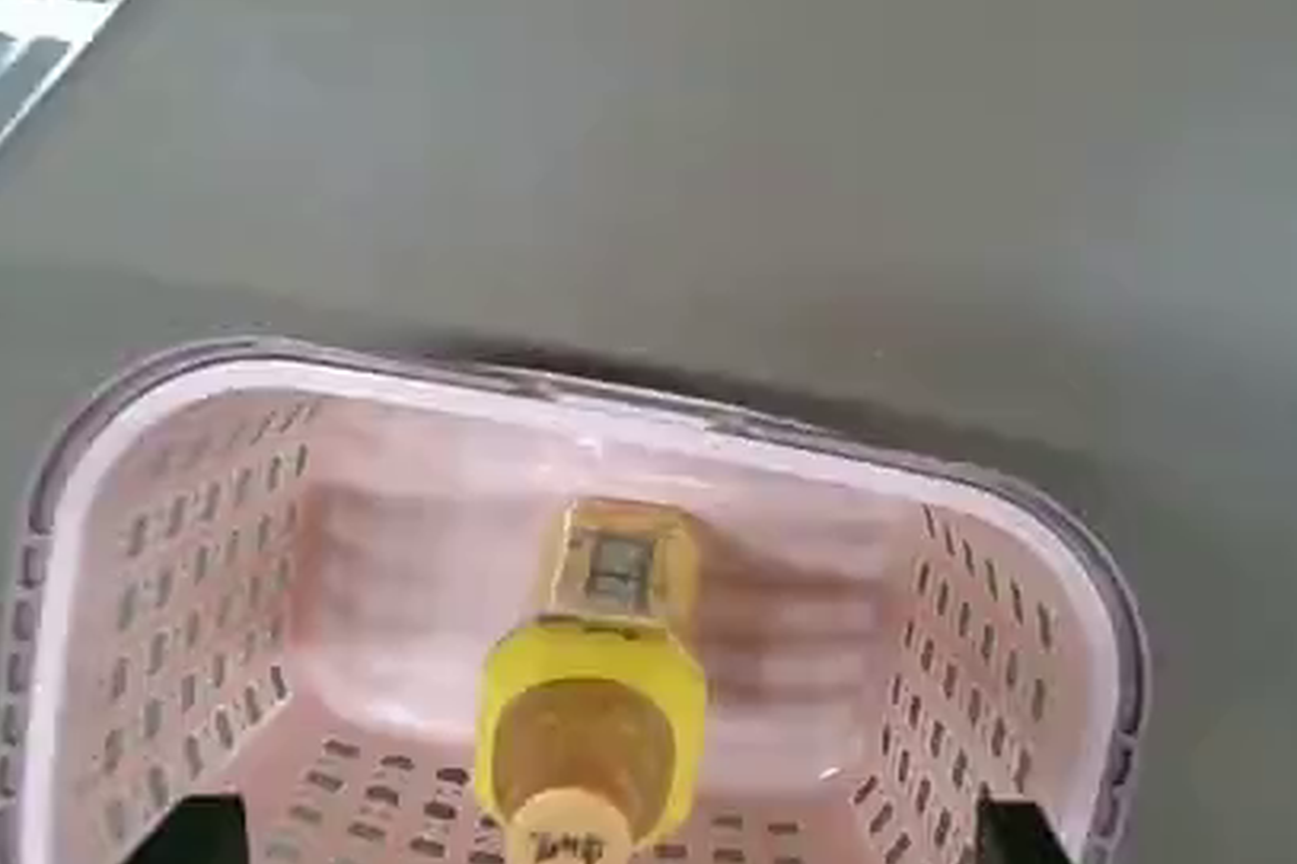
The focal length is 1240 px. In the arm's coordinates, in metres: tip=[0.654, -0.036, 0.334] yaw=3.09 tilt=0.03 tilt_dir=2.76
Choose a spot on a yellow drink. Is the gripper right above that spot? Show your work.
Yellow drink: pixel (584, 702)
Going straight down, the gripper lands at: (651, 427)
Gap right in the image: about -0.015 m
Gap up in the image: about -0.042 m
Image right, in the arm's axes = (cos(yaw), sin(yaw)) = (cos(3.09), sin(3.09)) = (-0.999, 0.052)
Image up, in the arm's axes = (-sin(yaw), cos(yaw)) = (-0.052, -0.999)
Move = gap right * image right + gap up * image up = -0.015 * (-0.999, 0.052) + (-0.042) * (-0.052, -0.999) = (0.017, 0.041) m
Target = tip + move = (0.654, -0.036) + (0.017, 0.041) = (0.671, 0.005) m
Length of the move = sqrt(0.017^2 + 0.041^2) = 0.044 m
Lined up (within 0.02 m)? 0.044 >= 0.02, so no
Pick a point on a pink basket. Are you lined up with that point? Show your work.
Pink basket: pixel (138, 594)
Going straight down, the gripper lands at: (651, 427)
Gap right in the image: about -0.148 m
Gap up in the image: about -0.028 m
Image right, in the arm's axes = (cos(yaw), sin(yaw)) = (cos(3.09), sin(3.09)) = (-0.999, 0.052)
Image up, in the arm's axes = (-sin(yaw), cos(yaw)) = (-0.052, -0.999)
Move = gap right * image right + gap up * image up = -0.148 * (-0.999, 0.052) + (-0.028) * (-0.052, -0.999) = (0.149, 0.020) m
Target = tip + move = (0.654, -0.036) + (0.149, 0.020) = (0.803, -0.016) m
Length of the move = sqrt(0.149^2 + 0.020^2) = 0.150 m
Lined up (within 0.02 m)? 0.150 >= 0.02, so no
